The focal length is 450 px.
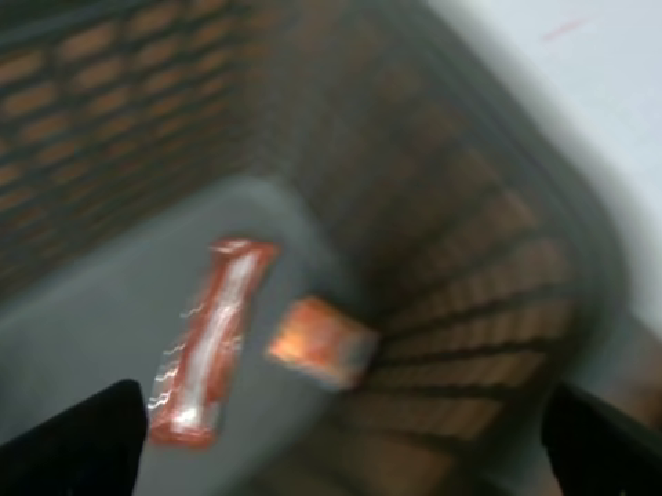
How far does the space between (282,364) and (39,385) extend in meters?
0.191

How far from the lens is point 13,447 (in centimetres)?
6.7

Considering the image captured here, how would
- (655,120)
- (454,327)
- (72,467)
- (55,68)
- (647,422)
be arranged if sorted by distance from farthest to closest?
(647,422) → (655,120) → (454,327) → (55,68) → (72,467)

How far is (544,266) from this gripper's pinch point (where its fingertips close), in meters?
0.191

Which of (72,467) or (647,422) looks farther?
(647,422)

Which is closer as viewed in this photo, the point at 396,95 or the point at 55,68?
the point at 55,68

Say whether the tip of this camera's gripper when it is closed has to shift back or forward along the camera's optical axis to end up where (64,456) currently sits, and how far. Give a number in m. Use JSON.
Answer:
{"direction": "back", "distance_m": 0.024}

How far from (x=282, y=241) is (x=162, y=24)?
0.234 m

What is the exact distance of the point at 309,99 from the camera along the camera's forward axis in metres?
0.324

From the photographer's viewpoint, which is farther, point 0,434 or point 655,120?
point 655,120

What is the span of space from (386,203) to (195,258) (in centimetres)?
19.6

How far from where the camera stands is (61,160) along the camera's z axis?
0.927ft

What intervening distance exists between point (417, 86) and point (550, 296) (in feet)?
0.466

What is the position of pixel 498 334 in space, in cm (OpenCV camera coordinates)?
(10.2, 5.3, 27.0)

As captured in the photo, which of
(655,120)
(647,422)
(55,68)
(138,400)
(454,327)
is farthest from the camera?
(647,422)

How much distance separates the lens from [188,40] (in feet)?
0.919

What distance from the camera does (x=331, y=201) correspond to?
0.381 metres

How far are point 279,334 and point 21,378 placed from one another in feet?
0.671

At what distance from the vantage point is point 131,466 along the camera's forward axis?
0.301 feet

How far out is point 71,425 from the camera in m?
0.074

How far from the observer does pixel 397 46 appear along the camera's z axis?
25.8 centimetres

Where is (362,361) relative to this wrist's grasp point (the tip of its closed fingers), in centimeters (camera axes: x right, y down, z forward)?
(2.7, 7.0, 31.5)

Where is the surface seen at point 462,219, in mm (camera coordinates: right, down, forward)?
(85, -18, 287)

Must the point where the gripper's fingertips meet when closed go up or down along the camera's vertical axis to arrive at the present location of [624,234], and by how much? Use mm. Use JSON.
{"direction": "up", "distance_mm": 40}

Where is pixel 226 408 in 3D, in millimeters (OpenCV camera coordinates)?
(-88, 136, 380)

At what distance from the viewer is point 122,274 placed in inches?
15.77

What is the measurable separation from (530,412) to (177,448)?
0.283 m
